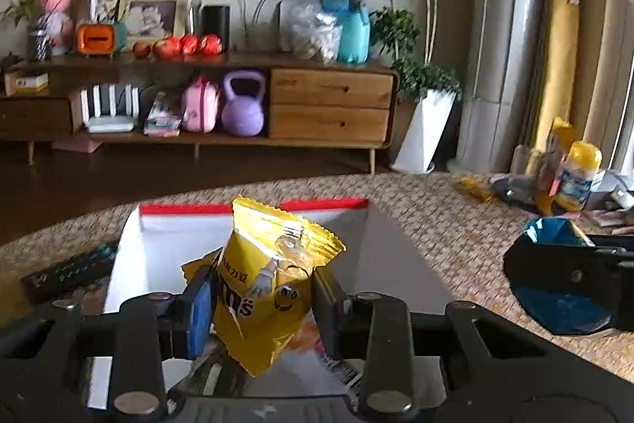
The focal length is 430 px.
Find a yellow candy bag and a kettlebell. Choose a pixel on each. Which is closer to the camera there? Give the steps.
Yellow candy bag: pixel (266, 263), depth ≈ 13.5 cm
Kettlebell: pixel (244, 118), depth ≈ 168.1 cm
Comparison: 13.5 < 168.1
Closer to the camera: yellow candy bag
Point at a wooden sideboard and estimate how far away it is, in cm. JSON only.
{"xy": [317, 105], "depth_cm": 165.8}
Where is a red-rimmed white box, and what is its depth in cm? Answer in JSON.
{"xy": [160, 237], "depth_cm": 34.5}
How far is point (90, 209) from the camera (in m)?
1.452
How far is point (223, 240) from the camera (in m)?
0.355
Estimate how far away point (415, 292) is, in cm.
28.9
